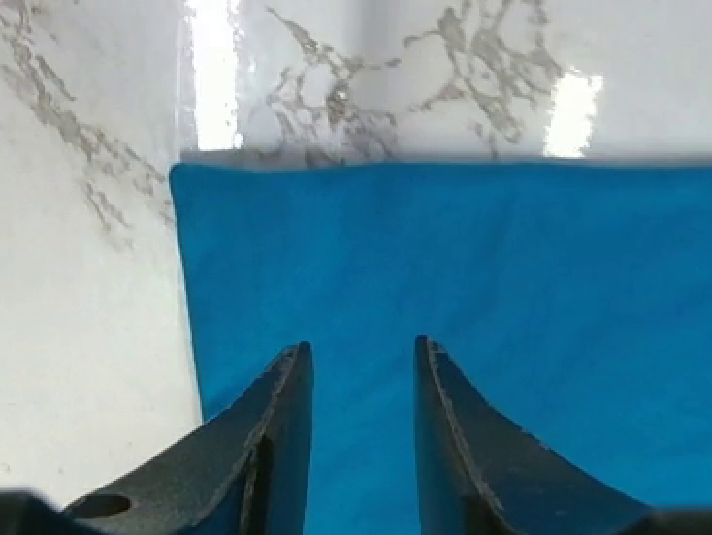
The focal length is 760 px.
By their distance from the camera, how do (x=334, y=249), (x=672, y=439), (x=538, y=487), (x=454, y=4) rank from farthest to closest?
1. (x=672, y=439)
2. (x=334, y=249)
3. (x=454, y=4)
4. (x=538, y=487)

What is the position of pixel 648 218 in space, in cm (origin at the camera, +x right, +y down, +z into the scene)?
(6.9, -1.2, 17.8)

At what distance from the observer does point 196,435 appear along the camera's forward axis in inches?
3.87

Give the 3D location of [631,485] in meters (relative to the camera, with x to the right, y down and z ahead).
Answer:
(0.079, 0.062, 0.215)

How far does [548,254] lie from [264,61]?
80 millimetres

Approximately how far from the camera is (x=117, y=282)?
19.2cm

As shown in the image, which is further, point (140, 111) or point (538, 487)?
point (140, 111)

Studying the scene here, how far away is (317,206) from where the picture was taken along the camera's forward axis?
18.0 centimetres

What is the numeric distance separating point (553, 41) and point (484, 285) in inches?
2.37

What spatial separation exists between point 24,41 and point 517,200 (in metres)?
0.116

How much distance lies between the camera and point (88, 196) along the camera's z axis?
0.182 meters

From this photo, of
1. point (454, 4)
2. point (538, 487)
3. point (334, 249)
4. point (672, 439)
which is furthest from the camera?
point (672, 439)

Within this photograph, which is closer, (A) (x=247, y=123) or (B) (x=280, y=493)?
(B) (x=280, y=493)

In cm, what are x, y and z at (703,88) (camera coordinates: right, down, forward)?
(7.6, -3.9, 16.5)

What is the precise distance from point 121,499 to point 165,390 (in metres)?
0.134

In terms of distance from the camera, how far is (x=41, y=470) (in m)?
0.221

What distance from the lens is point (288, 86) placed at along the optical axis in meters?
0.168

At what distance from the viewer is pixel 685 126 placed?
169 mm

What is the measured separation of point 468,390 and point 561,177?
7.4cm

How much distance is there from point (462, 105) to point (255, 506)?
4.43 inches

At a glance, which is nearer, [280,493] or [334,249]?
[280,493]

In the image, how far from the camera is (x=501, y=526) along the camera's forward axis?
6.6 cm

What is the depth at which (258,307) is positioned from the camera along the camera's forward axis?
193 millimetres
